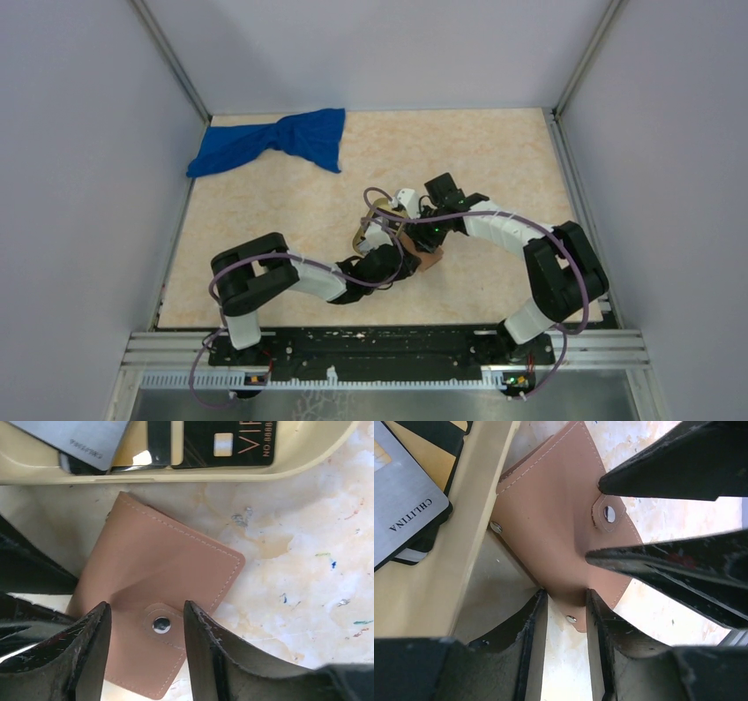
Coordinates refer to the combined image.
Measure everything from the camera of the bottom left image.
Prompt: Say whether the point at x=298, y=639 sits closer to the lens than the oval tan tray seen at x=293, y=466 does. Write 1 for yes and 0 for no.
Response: 0

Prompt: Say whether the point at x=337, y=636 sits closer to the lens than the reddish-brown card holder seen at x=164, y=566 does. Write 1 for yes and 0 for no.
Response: 0

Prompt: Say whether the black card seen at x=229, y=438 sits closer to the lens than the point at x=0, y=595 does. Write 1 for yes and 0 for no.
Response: 0

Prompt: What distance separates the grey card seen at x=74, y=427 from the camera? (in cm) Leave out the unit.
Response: 13.5

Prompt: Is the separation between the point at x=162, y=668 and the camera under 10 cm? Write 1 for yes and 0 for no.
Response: 0

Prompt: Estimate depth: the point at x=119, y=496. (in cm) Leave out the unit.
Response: 14.2

